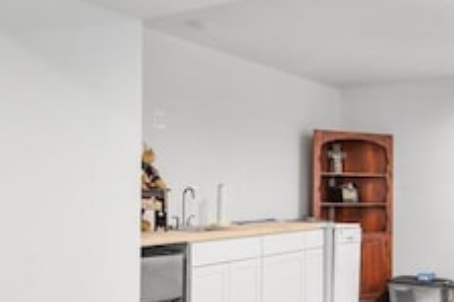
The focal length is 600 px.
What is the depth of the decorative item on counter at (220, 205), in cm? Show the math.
Endpoints: (220, 182), (220, 228)
Real span: about 38.0 cm
Apparent span = 228 - 182 = 46 px
Distance from the camera = focal length * real span / apparent span = 600 * 38.0 / 46 = 495.7 cm
